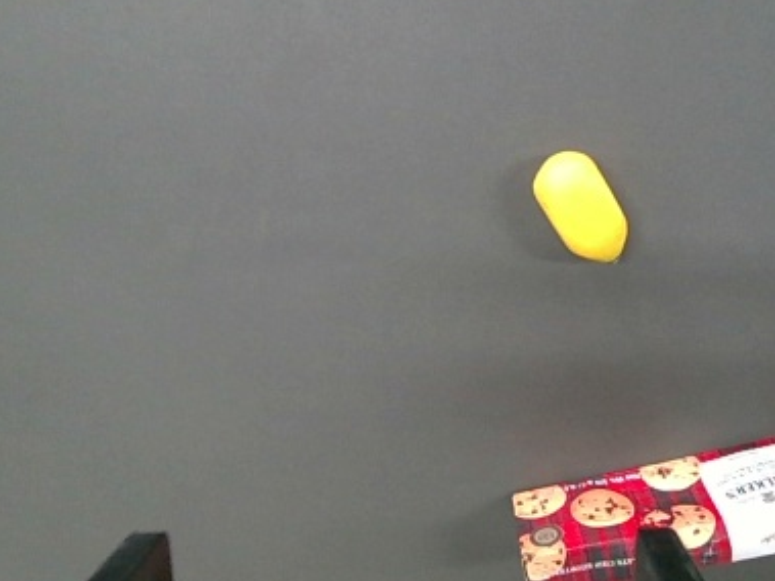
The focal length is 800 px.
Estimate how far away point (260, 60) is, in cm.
55.0
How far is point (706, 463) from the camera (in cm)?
61.0
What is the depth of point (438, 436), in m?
0.620
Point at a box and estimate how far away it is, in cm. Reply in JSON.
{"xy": [761, 498], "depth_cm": 56.4}
